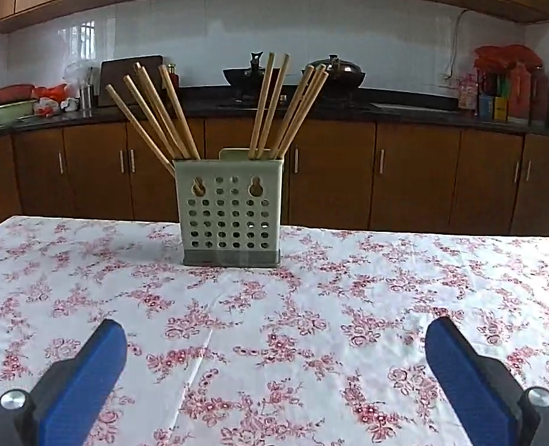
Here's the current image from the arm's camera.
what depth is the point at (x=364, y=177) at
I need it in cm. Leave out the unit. 162
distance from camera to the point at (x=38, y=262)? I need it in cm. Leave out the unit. 46
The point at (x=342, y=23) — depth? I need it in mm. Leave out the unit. 1885
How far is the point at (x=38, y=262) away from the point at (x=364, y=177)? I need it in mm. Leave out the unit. 1416
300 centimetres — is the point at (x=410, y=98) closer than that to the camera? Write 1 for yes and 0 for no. 1
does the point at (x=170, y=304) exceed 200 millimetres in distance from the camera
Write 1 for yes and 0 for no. 1
